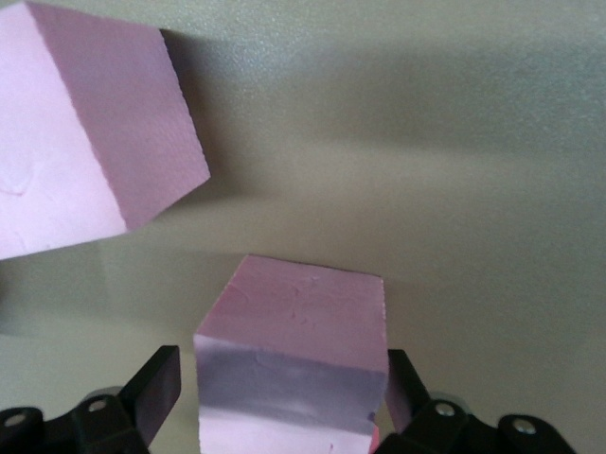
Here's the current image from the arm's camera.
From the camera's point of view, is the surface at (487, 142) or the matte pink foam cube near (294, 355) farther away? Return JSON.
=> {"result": "surface at (487, 142)"}
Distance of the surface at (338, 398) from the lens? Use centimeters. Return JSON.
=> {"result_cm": 11.9}
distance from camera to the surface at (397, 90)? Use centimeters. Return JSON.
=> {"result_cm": 13.4}
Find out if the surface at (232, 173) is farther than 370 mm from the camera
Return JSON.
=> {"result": false}
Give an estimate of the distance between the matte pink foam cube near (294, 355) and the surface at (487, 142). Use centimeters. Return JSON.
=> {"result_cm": 10.4}
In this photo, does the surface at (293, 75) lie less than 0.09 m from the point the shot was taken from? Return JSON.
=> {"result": false}
